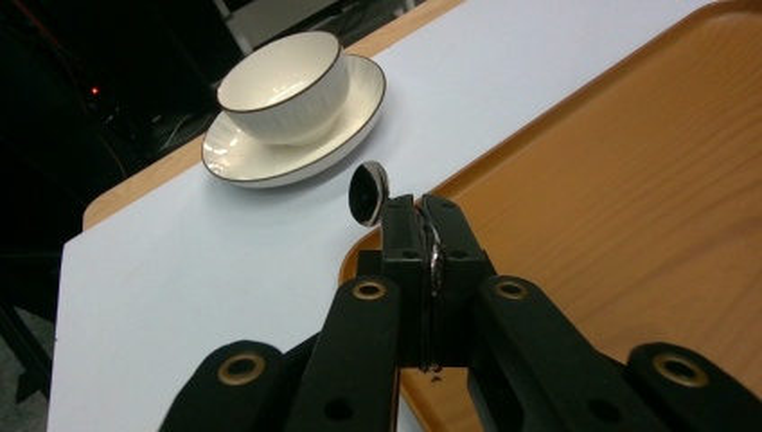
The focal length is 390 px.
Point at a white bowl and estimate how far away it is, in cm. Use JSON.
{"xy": [268, 78], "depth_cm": 36.8}
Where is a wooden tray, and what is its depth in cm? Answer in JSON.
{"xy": [610, 202], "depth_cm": 23.2}
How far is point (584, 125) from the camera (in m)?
0.276
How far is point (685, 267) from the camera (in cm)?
19.6
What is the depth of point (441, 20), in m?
0.447
